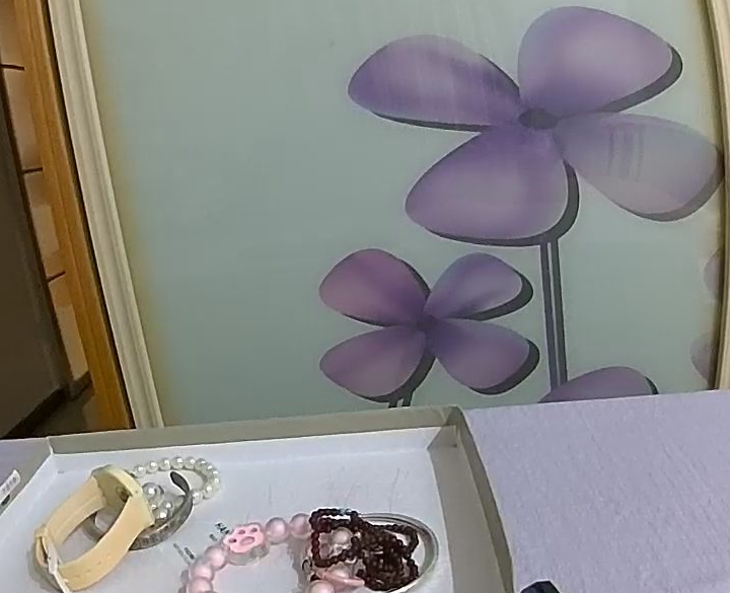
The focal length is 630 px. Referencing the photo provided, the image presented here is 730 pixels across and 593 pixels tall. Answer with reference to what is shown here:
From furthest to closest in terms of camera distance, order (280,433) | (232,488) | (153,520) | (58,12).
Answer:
(58,12), (280,433), (232,488), (153,520)

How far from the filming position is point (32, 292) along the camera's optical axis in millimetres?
2388

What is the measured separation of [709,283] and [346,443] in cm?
62.0

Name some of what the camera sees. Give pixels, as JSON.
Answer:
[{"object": "thin silver hoop", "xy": [425, 565]}]

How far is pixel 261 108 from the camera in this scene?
721mm

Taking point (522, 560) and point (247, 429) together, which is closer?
point (522, 560)

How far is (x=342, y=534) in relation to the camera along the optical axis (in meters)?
0.29

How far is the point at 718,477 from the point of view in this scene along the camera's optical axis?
1.102 feet

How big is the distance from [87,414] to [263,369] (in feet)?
6.63

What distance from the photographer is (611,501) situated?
0.33 m

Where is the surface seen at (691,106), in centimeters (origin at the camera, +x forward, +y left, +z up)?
(70.9, -42.8, 26.0)

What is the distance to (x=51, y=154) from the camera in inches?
27.84

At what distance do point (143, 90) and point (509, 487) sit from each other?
0.62m

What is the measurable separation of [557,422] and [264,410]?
1.587 ft

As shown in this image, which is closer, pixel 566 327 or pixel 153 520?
pixel 153 520

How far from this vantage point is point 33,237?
2448mm

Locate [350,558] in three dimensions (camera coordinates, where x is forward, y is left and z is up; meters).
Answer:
(0.279, 0.005, -0.123)

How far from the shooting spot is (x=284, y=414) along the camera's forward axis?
82.3cm
